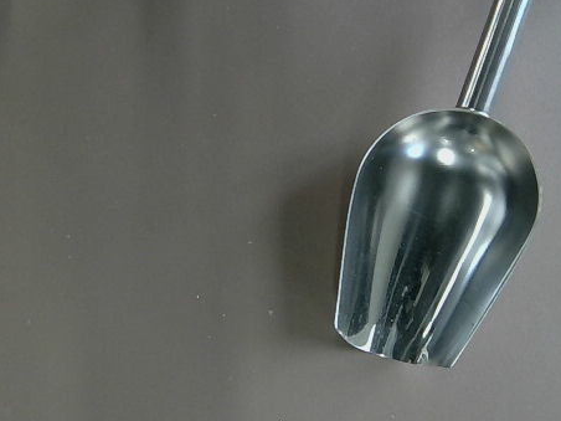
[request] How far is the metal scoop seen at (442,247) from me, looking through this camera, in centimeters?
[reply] 31.8 centimeters
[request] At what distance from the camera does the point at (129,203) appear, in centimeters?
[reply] 34.6 centimeters
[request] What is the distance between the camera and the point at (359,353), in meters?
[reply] 0.342 meters
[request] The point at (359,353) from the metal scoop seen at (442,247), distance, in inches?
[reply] 3.2 inches
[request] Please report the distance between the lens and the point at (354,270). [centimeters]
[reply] 31.9 centimeters
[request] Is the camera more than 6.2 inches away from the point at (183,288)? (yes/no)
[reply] yes
